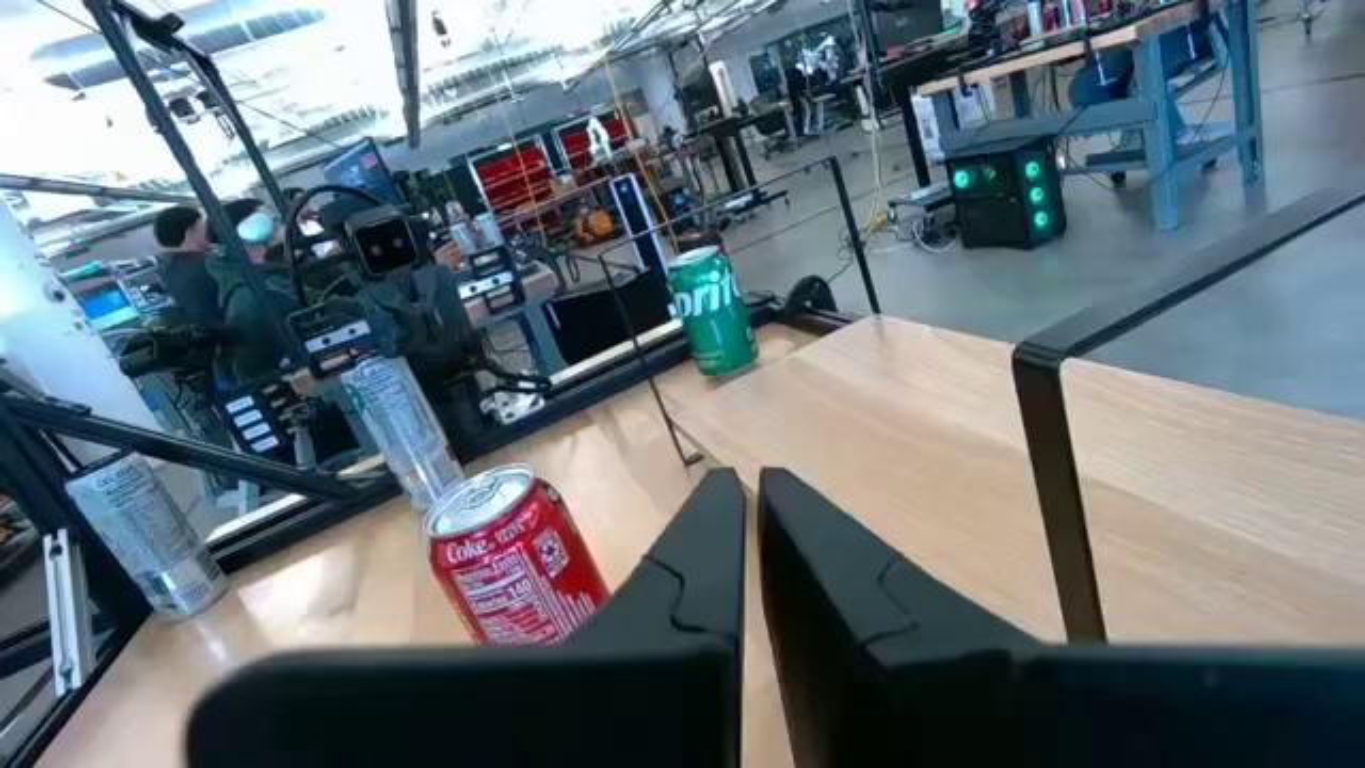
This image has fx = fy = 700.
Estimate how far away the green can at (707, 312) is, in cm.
67.7
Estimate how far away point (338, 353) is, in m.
0.557
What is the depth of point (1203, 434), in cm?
32.1
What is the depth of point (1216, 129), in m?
2.659
